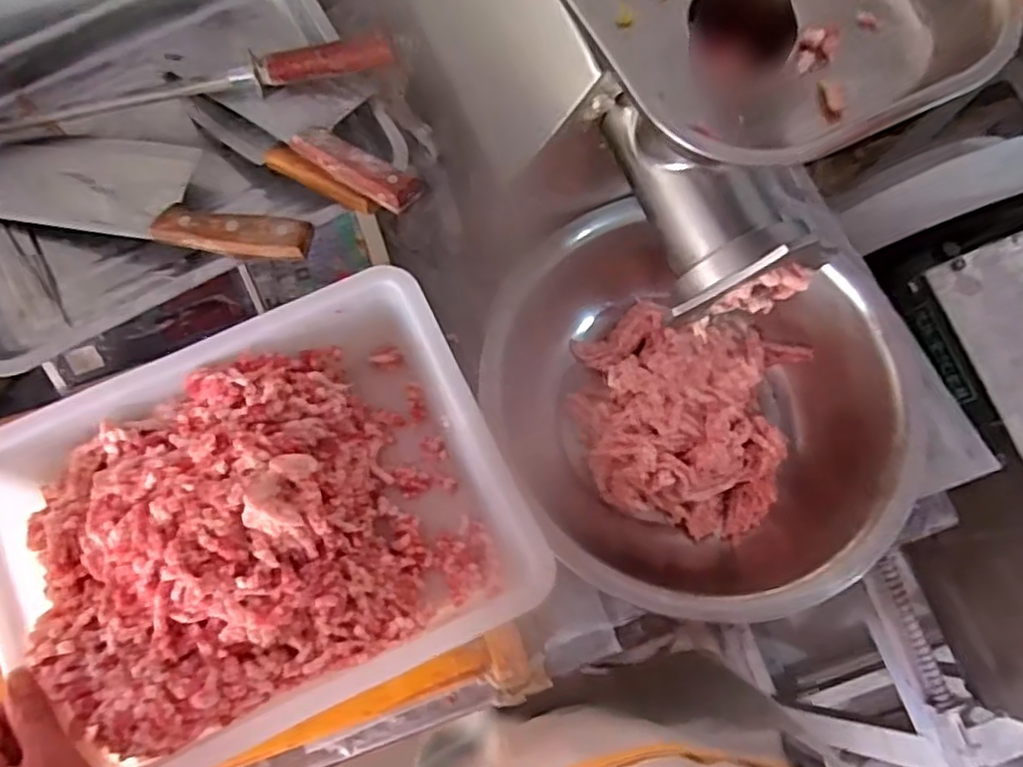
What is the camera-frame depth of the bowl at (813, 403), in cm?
64.5
